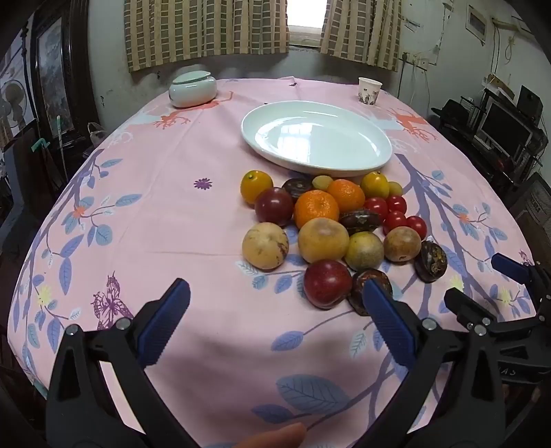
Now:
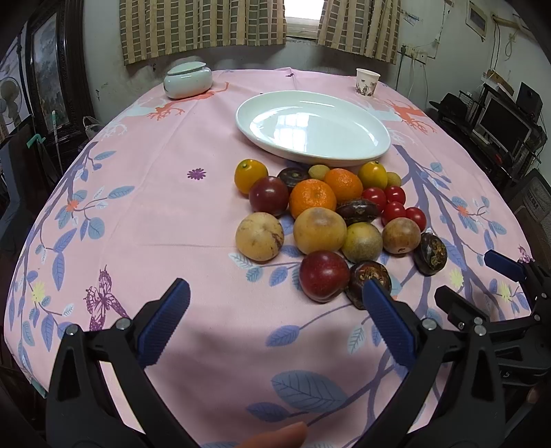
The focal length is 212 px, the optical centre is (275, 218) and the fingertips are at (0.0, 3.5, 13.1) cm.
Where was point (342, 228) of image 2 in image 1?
[344, 238]
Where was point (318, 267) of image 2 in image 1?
[321, 275]
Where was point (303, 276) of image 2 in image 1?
[307, 283]
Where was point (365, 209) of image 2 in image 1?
[367, 219]
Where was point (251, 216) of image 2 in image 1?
[257, 226]
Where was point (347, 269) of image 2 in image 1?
[349, 277]
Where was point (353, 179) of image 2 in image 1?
[355, 190]
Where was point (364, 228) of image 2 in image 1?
[366, 237]
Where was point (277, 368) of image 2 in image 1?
[282, 371]
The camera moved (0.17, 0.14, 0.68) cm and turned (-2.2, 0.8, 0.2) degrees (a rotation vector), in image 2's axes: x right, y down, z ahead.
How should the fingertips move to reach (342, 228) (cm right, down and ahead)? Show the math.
Match in image 1: (344, 238)
Lens distortion: small
Without the rotation = (344, 238) rotated by (2.2, -0.8, -0.2) degrees = (341, 230)
Disparity in y = 230 − 228 = 2 px, too small to triangulate
Depth by eye ≈ 16.6 cm
Right of the camera ≈ 5.4 cm
Down from the camera ≈ 0.8 cm
Offset = (right, down, depth) − fingertips = (5.4, 0.8, 16.6) − (0.0, 3.5, 13.1) = (5.4, -2.7, 3.5) cm
Would the fingertips close on that exact spot? no
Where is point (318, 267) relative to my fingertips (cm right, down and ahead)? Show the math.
Match in image 1: (321, 275)
Lens distortion: small
Without the rotation = (321, 275) rotated by (2.2, -0.8, -0.2) degrees = (318, 266)
Disparity in y = 266 − 267 = -1 px, too small to triangulate
Depth by eye ≈ 14.4 cm
Right of the camera = (x − centre x) × depth / focal length = (318 − 275) × 14.4 / 212 = 2.9 cm
Down from the camera = (y − centre y) × depth / focal length = (267 − 218) × 14.4 / 212 = 3.3 cm
Offset = (right, down, depth) − fingertips = (2.9, 3.3, 14.4) − (0.0, 3.5, 13.1) = (2.9, -0.2, 1.3) cm
Would the fingertips close on that exact spot? maybe
